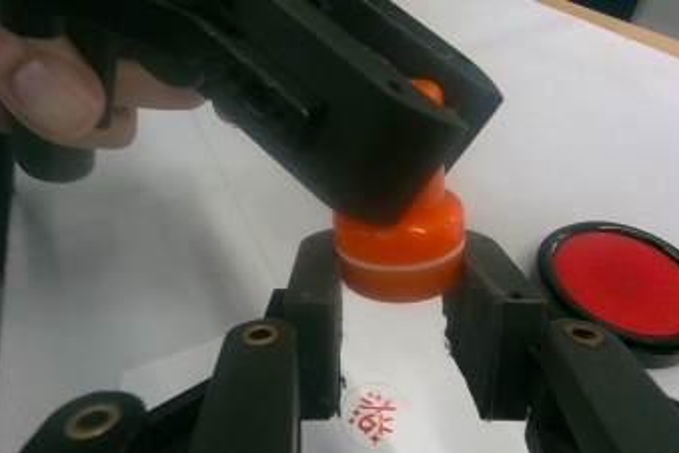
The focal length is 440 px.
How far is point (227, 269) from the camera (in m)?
0.20
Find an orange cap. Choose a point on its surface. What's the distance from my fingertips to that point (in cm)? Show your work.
Where the fingertips would meet: pixel (390, 265), depth ≈ 11.2 cm
Orange cap: pixel (401, 257), depth ≈ 7.0 cm
Forward = object depth - fingertip depth = 7.0 - 11.2 = -4.2 cm
Right of the fingertips ≈ -0.2 cm
Down from the fingertips ≈ -0.4 cm
Distance = √(forward² + right² + down²) = √((-4.2)² + (-0.2)² + (-0.4)²) = 4.2 cm
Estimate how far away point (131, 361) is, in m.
0.16
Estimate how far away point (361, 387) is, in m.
0.16
